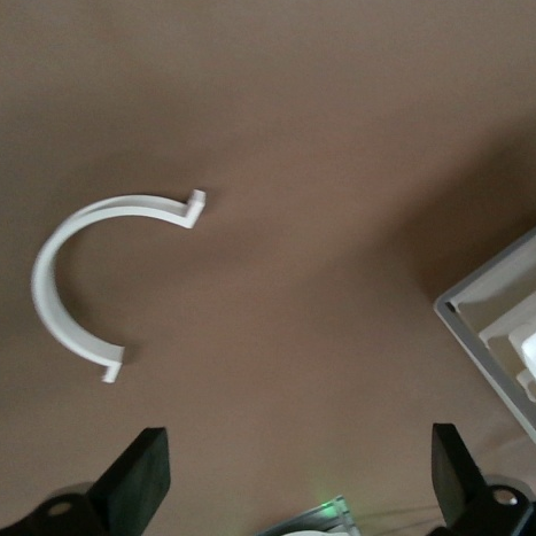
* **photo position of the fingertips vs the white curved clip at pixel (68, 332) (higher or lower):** lower
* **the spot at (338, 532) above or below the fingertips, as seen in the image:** below
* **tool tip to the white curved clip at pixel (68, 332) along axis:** 212 millimeters
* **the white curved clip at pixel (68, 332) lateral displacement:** left 214 millimeters
